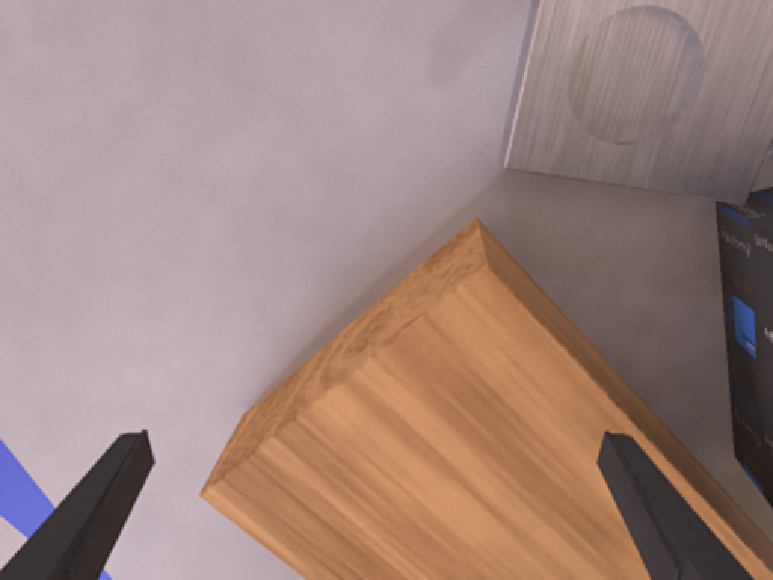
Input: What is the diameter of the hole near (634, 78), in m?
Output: ~0.029 meters
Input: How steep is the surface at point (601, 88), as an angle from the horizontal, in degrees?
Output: ~0°
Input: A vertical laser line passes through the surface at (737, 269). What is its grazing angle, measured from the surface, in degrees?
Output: ~0°
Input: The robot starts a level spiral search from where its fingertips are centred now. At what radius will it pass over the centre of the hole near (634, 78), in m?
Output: ~0.084 meters
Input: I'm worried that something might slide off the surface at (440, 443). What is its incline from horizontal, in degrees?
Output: ~0°
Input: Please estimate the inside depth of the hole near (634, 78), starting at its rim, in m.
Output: ~0.005 meters
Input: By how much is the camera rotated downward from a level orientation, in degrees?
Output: ~66°
